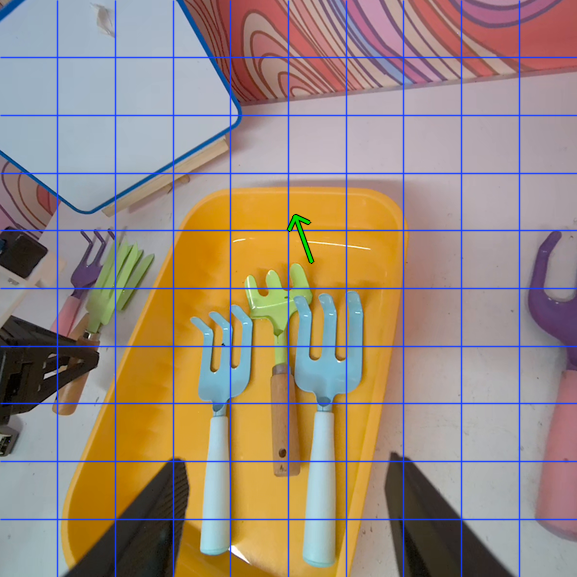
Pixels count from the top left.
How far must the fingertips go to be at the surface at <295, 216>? About 0.301 metres straight-line.
